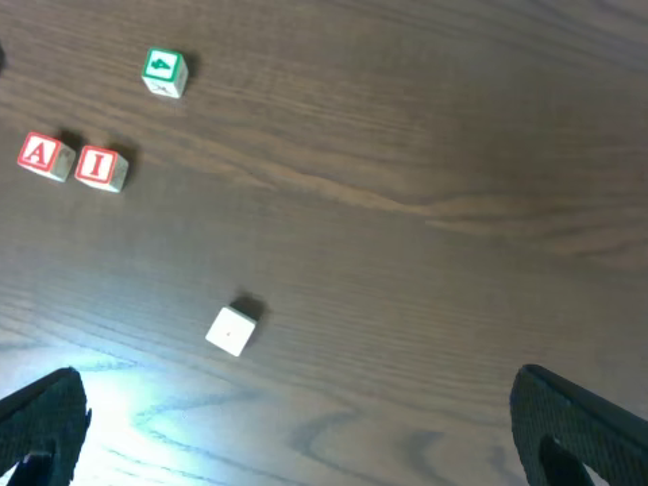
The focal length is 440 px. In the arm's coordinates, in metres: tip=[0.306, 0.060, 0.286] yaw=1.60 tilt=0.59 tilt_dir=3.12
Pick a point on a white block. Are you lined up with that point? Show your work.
White block: pixel (234, 326)
Going straight down, the gripper lands at: (282, 333)
Offset right in the picture ≈ -0.040 m
Offset up in the picture ≈ 0.008 m
Picture right, in the arm's axes = (cos(yaw), sin(yaw)) = (cos(1.60), sin(1.60)) = (-0.029, 1.000)
Picture up, in the arm's axes = (-sin(yaw), cos(yaw)) = (-1.000, -0.029)
Move = offset right · picture right + offset up · picture up = -0.040 · (-0.029, 1.000) + 0.008 · (-1.000, -0.029) = (-0.007, -0.040) m
New position = tip + move = (0.306, 0.060) + (-0.007, -0.040) = (0.299, 0.020) m
Length of the move = √((-0.007)² + (-0.040)²) = 0.041 m
Lined up (within 0.02 m)? 0.041 ≥ 0.02, so no
